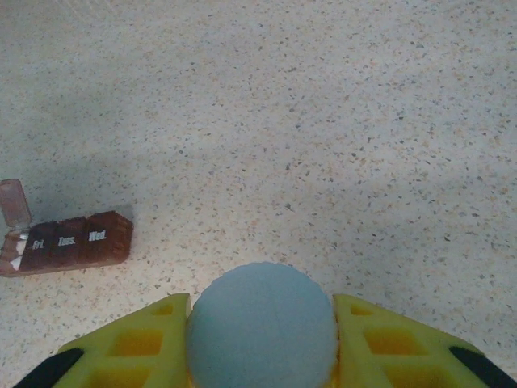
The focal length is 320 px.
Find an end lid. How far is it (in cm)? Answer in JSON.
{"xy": [13, 202], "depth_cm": 26.0}
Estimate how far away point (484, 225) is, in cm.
18.2
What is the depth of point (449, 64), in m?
0.232
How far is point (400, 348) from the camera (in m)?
0.065
